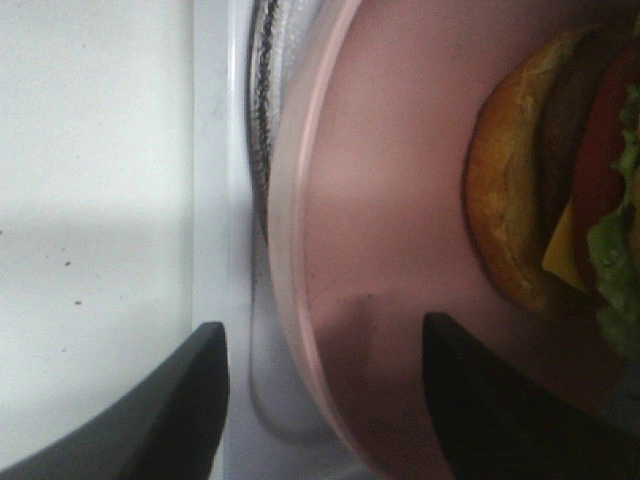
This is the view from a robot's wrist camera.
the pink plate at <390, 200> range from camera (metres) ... 0.17
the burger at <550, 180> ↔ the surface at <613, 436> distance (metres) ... 0.11
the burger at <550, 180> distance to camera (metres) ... 0.17
